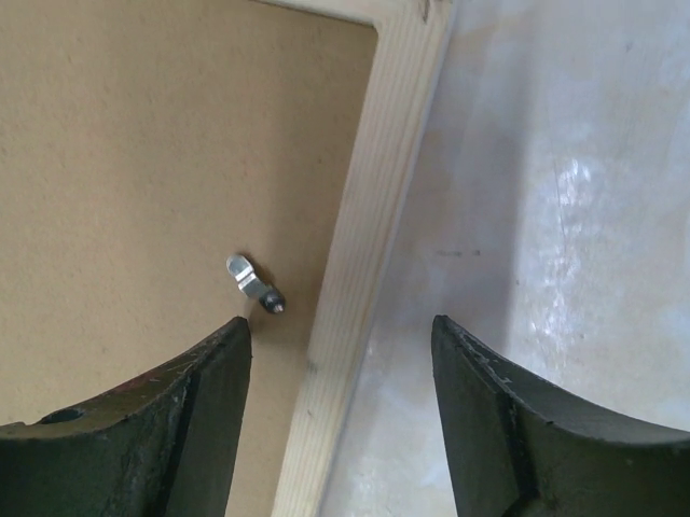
I'd like the distance from the camera to the spot at (374, 266). Report lengths in centimeters. About 14.8 centimeters.
Depth to the spot at (496, 488), please. Report lengths in centimeters. About 8.4 centimeters.
What distance is the spot at (591, 71) from the camera at in centimeters? About 11.9 centimeters.
In this image, which is closer: the spot at (445, 299) or the spot at (159, 410)? The spot at (159, 410).
What's the distance to the spot at (125, 447) from the camera position in centimeters? About 6.4 centimeters.
How far does the camera sit from the spot at (424, 284) in centimeters? About 14.7 centimeters.
Let me check the distance from the spot at (424, 284) to the spot at (125, 447). Report lengths in centimeters. About 10.1 centimeters.
